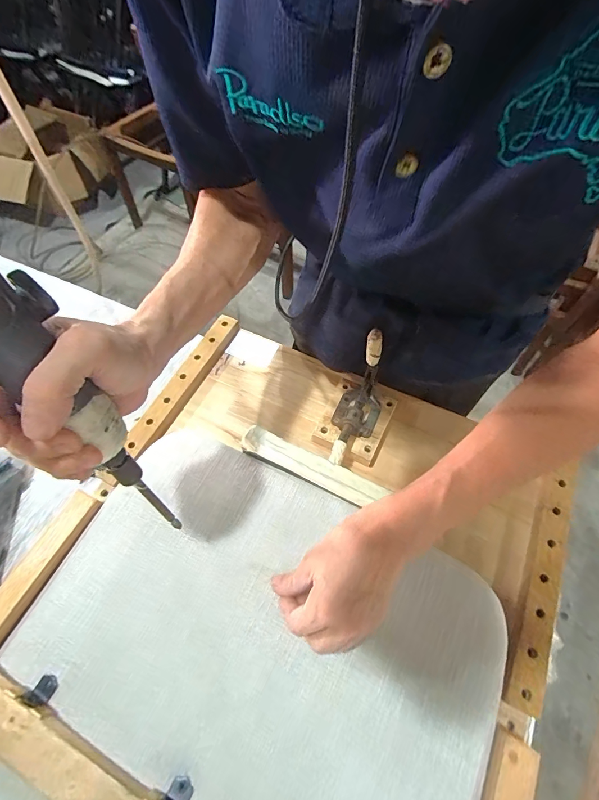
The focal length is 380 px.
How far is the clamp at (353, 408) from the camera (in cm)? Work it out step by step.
Endpoints: (382, 336), (321, 445)
Actual size: about 15.4 cm
Size in the image = sqrt((382 - 321)^2 + (445 - 336)^2) = 125 px
Depth = focal length * actual size / size in the image = 380 * 15.4 / 125 = 46.8 cm
